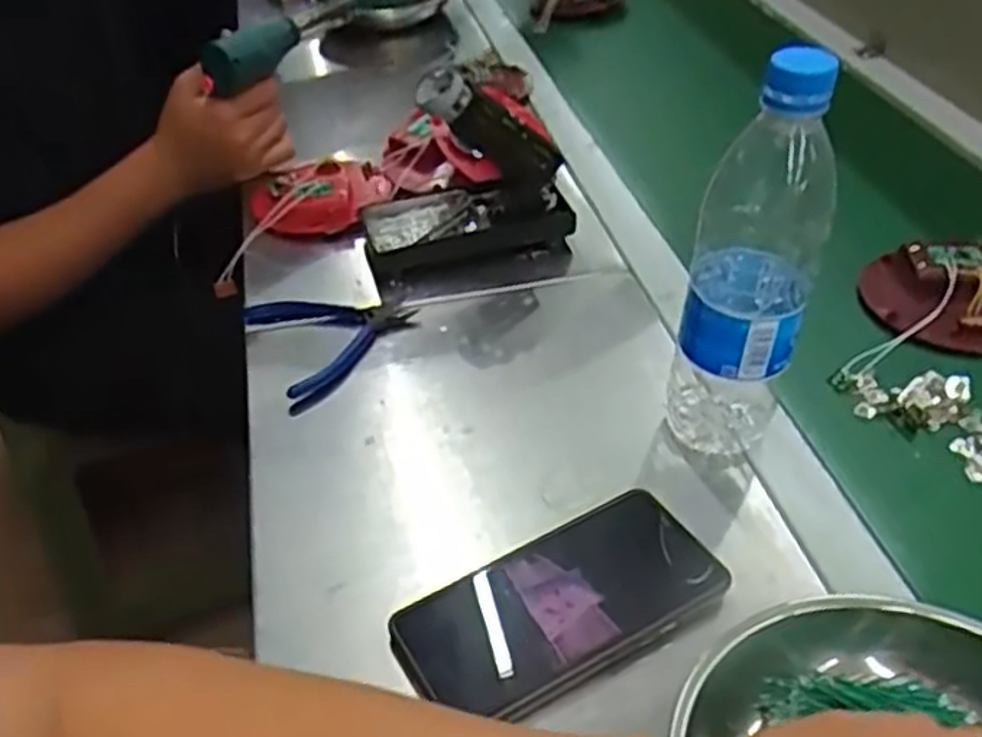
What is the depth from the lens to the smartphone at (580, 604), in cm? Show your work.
Edge pixels: (412, 688), (695, 537)
Actual size across the line of sight ≈ 16.4 cm
Apparent size = √((695 - 412)² + (688 - 537)²) = 321 px
Focal length ≈ 870 px
Distance from the camera = focal length · actual size / apparent size = 870 · 16.4 / 321 = 44.4 cm
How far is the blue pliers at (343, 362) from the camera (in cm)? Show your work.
Edge pixels: (244, 322), (412, 322)
Actual size across the line of sight ≈ 12.2 cm
Apparent size = 412 - 244 = 168 px
Distance from the camera = focal length · actual size / apparent size = 870 · 12.2 / 168 = 63.2 cm
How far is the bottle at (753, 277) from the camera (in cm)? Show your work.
Edge pixels: (817, 48), (693, 452)
Actual size across the line of sight ≈ 22.6 cm
Apparent size = √((817 - 693)² + (452 - 48)²) = 423 px
Distance from the camera = focal length · actual size / apparent size = 870 · 22.6 / 423 = 46.5 cm
